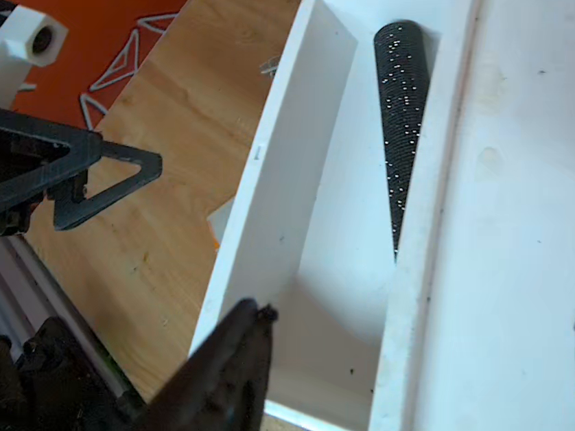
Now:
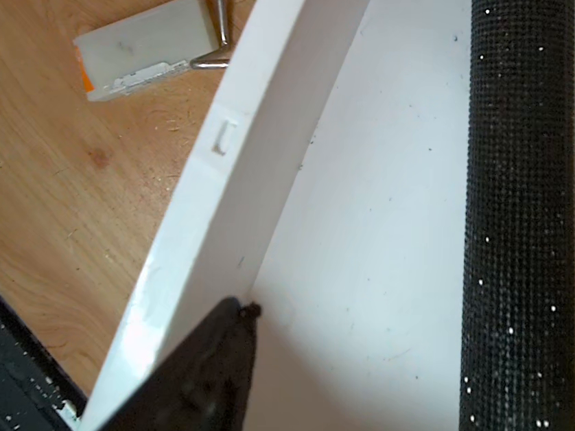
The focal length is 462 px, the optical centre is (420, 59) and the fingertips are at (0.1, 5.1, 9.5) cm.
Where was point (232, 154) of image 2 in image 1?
[261, 159]
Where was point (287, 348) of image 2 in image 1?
[317, 305]
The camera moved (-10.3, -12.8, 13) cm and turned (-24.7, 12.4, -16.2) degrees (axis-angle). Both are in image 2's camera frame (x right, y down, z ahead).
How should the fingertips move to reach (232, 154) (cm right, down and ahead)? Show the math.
In image 1: (261, 159)
Lens distortion: small
Without the rotation = (261, 159) rotated by (24.7, -12.4, 16.2) degrees = (137, -113)
Disparity in y = -113 - 154 = -267 px
Pixels from centre = -113 - 59 = -172 px
Depth = (focal length * move down - pixels from centre * move ahead) / disparity = (462 * (-12.8) - (-172) * 13) / (-267) = (-5913.6 - (-2236)) / (-267) = -3677.6 / (-267) = 13.8 cm
Right of the camera ~ -5.6 cm
Down from the camera ~ 2.6 cm
From the fingertips = (right, down, depth) - fingertips = (-5.6, 2.6, 13.8) - (0.1, 5.1, 9.5) = (-5.7, -2.5, 4.3) cm
Between the fingers? no
